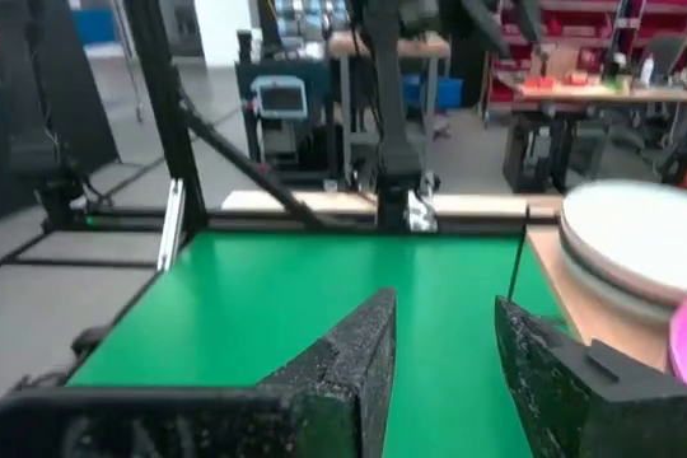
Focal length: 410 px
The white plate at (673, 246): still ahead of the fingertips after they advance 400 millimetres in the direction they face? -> No.
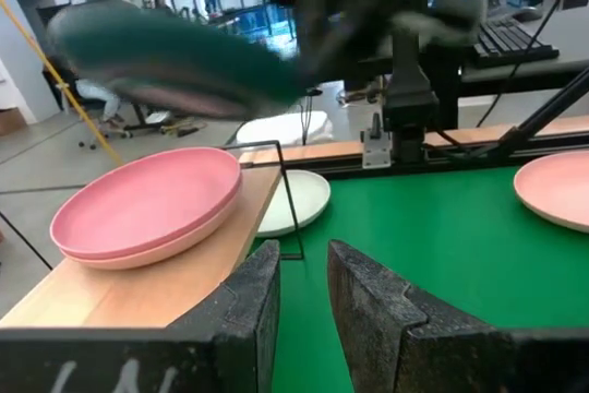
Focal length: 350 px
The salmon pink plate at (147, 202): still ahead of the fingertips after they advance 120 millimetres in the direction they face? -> Yes.
